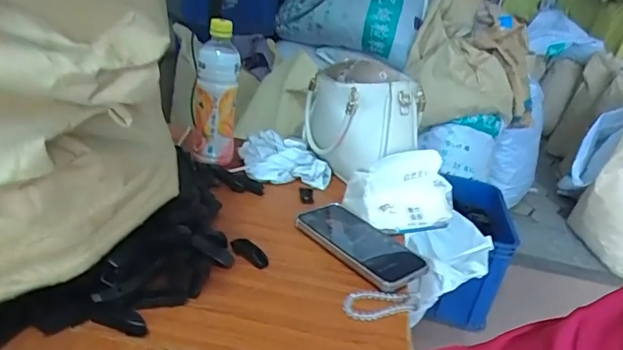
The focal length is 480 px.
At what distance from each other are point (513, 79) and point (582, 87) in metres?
1.106

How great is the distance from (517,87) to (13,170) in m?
1.615

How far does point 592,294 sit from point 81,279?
183.7cm

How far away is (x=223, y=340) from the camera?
1.441 feet

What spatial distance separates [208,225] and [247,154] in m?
0.182

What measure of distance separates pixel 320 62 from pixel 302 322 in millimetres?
1508

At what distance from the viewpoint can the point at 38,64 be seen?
0.280 m

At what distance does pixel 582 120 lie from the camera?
2504 millimetres

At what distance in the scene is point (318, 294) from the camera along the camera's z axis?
1.688 ft

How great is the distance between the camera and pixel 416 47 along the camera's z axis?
154.6 cm

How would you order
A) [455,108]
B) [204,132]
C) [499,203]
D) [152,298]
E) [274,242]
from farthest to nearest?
1. [455,108]
2. [499,203]
3. [204,132]
4. [274,242]
5. [152,298]

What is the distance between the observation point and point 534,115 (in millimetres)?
1743

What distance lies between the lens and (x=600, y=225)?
5.882ft

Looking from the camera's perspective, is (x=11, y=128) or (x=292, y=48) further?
(x=292, y=48)

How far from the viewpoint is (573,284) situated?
1.732 m

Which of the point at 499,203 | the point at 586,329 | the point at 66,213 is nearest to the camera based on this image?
the point at 586,329

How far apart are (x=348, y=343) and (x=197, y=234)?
207mm

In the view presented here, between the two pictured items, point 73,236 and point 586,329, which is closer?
point 586,329

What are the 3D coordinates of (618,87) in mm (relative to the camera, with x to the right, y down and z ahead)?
(1299, -373, 2025)

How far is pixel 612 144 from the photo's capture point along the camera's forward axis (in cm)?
197.1

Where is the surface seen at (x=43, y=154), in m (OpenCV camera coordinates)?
(-0.185, -0.014, 0.334)

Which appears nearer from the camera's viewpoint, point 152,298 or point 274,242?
point 152,298

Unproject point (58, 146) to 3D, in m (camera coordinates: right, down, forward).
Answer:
(-0.193, -0.022, 0.369)
